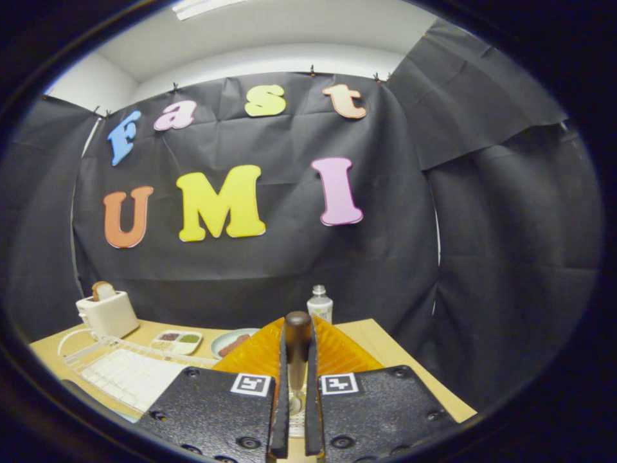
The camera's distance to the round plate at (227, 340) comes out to 51.5 cm.
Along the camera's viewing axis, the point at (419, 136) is 76.0 cm out.
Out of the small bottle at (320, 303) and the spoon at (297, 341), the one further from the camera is the small bottle.
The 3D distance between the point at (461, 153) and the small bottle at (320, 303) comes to 75.4 cm.
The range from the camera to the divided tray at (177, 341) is 45.8 cm.
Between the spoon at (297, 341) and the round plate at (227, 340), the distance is 57.3 cm.
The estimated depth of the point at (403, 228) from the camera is 80.7 cm.
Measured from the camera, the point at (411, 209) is 80.3 cm away.
